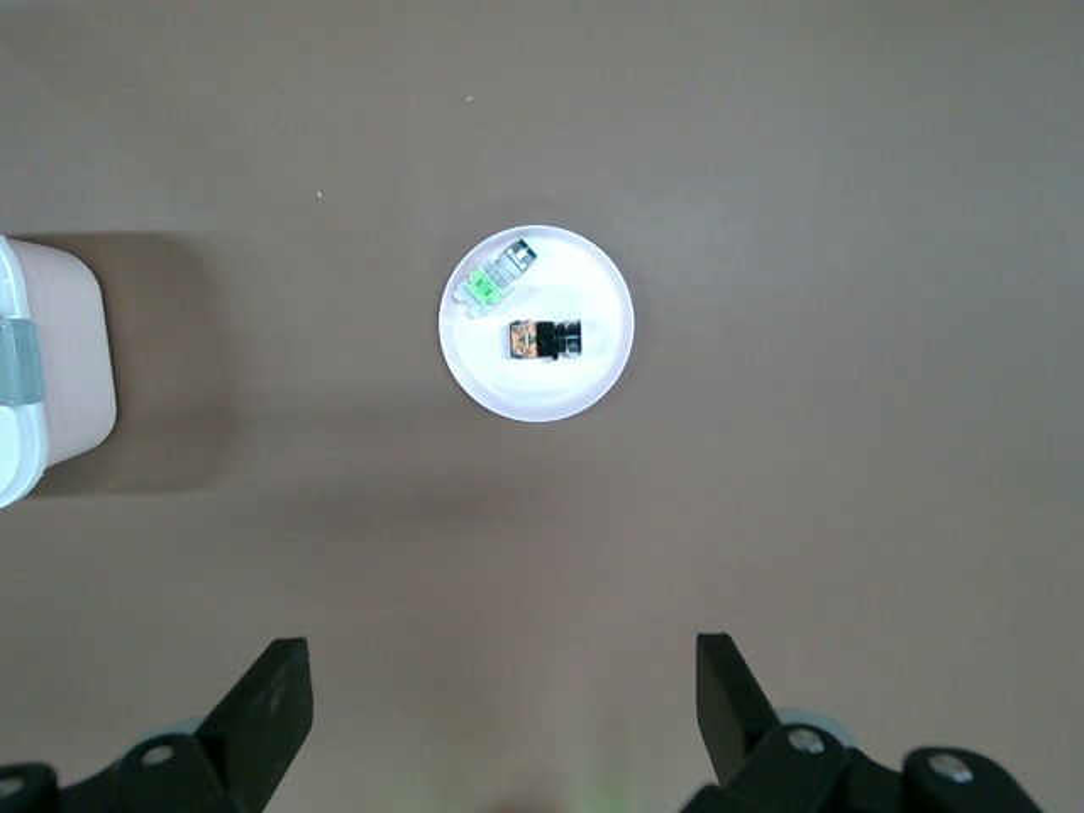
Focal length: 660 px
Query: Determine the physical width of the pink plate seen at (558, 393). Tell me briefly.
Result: 18.5 centimeters
